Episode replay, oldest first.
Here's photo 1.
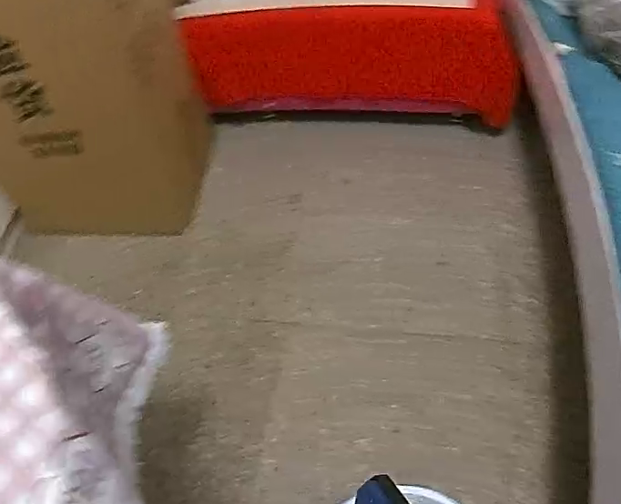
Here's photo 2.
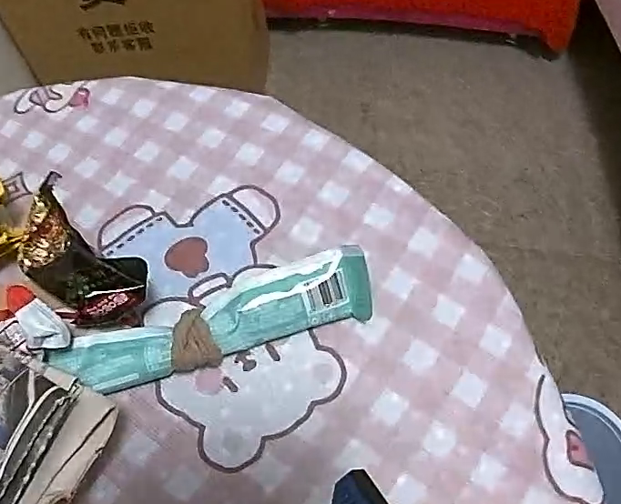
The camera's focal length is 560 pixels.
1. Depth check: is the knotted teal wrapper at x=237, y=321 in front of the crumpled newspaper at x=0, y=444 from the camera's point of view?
nope
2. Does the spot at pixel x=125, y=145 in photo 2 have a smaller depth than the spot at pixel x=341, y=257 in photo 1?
yep
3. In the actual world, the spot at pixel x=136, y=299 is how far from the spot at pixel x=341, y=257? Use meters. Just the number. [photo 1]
0.46
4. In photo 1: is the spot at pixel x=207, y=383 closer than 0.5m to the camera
nope
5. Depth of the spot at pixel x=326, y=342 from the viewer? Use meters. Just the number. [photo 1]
1.09
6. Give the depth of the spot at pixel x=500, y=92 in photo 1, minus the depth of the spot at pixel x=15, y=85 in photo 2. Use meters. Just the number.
0.27
